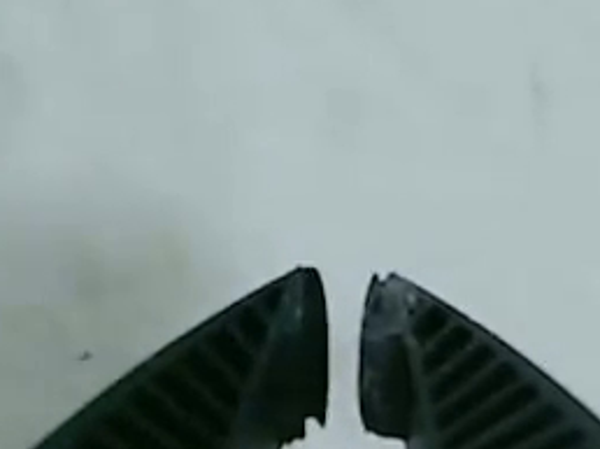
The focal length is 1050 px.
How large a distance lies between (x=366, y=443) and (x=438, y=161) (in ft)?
0.143

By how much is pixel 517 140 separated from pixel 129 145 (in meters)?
0.061

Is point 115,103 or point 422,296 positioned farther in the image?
point 115,103

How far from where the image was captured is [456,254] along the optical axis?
161mm

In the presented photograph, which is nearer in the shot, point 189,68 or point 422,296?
point 422,296

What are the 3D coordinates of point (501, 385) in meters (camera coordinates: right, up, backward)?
(0.021, -0.017, -0.108)

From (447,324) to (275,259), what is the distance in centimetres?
4.1

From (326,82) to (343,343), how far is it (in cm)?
3.9

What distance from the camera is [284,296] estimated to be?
0.418 feet

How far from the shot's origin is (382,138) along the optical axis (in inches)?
6.28

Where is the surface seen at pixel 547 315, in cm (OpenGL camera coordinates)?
(3.9, -1.4, -16.4)

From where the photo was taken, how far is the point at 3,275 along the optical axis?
143 mm

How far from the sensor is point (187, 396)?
0.111 meters

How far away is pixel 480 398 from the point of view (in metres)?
0.107

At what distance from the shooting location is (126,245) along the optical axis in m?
0.148

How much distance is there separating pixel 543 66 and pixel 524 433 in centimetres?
8.3

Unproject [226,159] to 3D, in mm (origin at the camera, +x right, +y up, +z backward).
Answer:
(-11, 9, -153)

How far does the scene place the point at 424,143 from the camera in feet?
0.529

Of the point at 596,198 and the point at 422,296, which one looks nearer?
the point at 422,296

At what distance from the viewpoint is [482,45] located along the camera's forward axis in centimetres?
16.6
